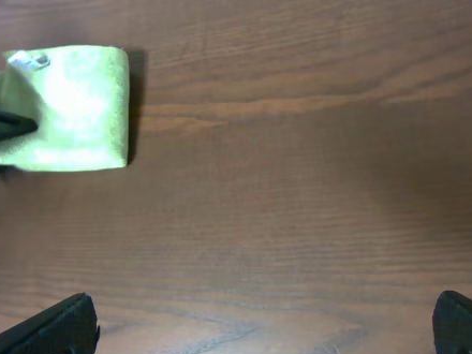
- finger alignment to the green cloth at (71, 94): Left by 0.187 meters, up by 0.017 meters
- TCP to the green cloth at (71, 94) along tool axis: 0.276 meters
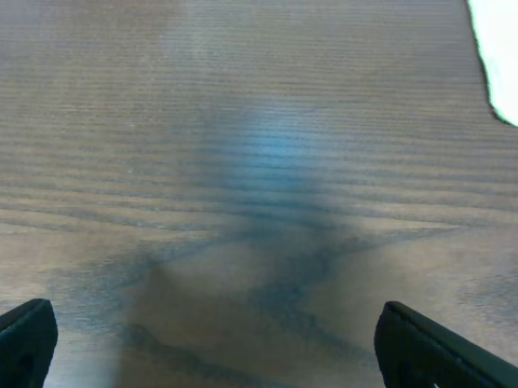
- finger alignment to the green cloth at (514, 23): Right by 0.217 meters, up by 0.073 meters
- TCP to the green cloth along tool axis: 0.209 meters
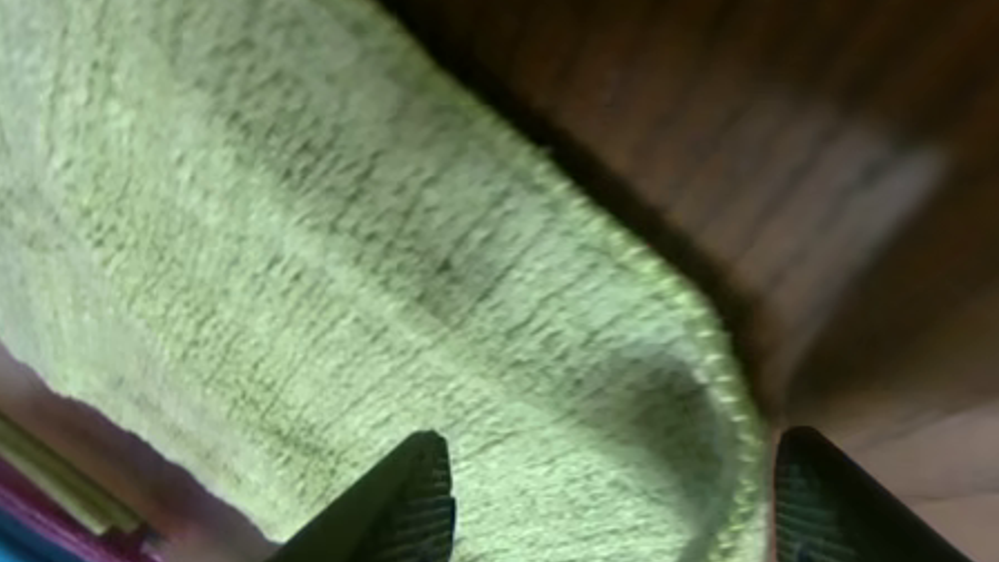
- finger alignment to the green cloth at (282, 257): Left by 0.054 meters, up by 0.015 meters
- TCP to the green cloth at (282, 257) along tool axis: 0.035 meters
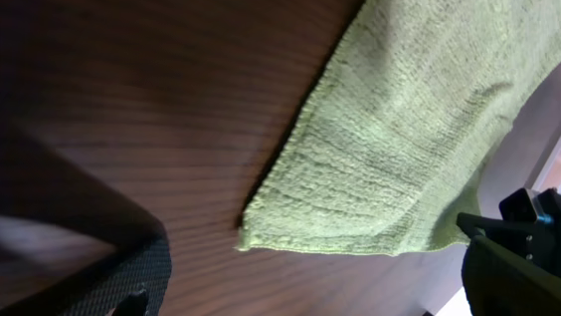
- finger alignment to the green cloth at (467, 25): Right by 0.087 meters, up by 0.050 meters
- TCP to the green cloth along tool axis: 0.116 meters
